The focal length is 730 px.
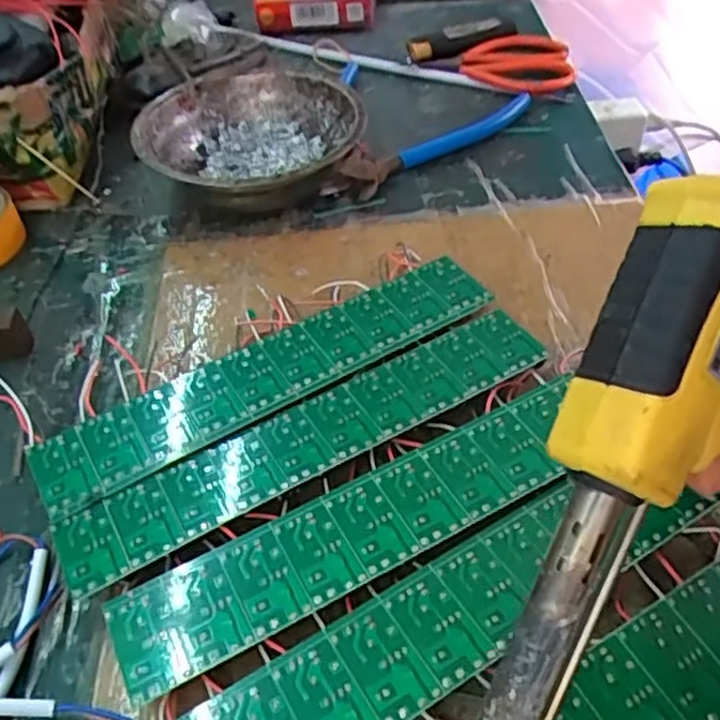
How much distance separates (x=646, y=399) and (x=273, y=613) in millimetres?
137

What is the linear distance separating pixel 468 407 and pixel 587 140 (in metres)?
0.232

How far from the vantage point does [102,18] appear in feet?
1.563

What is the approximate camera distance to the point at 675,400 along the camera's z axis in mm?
169

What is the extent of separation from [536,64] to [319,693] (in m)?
0.434

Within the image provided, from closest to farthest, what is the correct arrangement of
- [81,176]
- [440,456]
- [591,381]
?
1. [591,381]
2. [440,456]
3. [81,176]

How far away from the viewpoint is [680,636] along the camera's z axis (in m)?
0.226

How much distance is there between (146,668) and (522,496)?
136 mm

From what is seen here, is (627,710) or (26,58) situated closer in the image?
(627,710)

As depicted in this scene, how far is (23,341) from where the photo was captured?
34.9 cm

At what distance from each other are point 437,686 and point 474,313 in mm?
163

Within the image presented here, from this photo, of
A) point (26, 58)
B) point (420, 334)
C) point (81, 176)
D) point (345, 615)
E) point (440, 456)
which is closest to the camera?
point (345, 615)

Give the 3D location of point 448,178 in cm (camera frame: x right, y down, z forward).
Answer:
(5.2, -10.6, 42.9)

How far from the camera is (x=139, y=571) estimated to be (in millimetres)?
250

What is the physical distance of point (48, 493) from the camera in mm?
272

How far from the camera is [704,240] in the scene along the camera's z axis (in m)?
0.174

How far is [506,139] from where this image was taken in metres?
0.453

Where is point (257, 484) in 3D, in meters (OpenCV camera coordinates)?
(-0.037, 0.046, 0.269)

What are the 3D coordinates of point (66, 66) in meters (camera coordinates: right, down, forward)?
(-0.160, -0.160, 0.401)

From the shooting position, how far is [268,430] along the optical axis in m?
0.289

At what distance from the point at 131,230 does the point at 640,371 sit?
319 mm

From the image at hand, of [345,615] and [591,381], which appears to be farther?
[345,615]

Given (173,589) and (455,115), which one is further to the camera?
(455,115)
